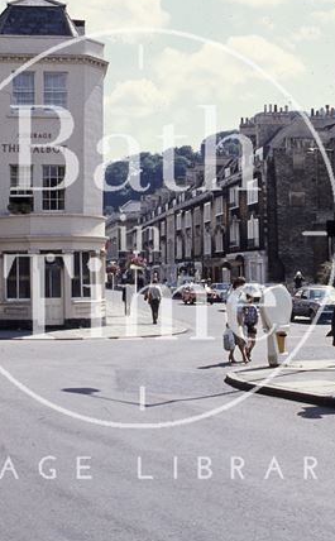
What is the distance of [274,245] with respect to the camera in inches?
2621

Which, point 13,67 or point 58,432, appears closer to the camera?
point 58,432

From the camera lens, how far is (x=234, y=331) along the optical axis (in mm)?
19550

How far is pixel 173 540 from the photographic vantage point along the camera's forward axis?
6.41m

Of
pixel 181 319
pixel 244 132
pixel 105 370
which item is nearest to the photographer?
pixel 105 370

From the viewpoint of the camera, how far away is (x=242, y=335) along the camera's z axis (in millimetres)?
19871

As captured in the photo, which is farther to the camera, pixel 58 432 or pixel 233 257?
pixel 233 257

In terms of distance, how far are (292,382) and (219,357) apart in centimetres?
640

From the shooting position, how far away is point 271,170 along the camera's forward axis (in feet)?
217

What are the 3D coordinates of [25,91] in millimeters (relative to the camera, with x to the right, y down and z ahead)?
(-5518, -6973, 35015)

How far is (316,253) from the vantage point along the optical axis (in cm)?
6580

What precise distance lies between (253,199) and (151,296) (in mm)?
33379

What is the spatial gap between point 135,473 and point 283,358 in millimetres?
12237

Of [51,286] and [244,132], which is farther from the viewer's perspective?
[244,132]

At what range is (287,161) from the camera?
6562 cm

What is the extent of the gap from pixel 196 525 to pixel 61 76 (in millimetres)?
30112

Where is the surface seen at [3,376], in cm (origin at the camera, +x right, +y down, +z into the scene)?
(-321, 206, 1767)

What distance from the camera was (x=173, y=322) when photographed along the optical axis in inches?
1511

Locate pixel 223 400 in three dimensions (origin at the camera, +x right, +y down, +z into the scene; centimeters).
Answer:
(87, 202, 1422)

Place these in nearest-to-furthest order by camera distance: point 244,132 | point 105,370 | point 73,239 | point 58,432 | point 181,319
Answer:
point 58,432 < point 105,370 < point 73,239 < point 181,319 < point 244,132

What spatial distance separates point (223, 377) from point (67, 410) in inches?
205

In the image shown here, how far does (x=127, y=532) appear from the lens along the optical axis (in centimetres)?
661

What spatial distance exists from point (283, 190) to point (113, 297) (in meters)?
15.3
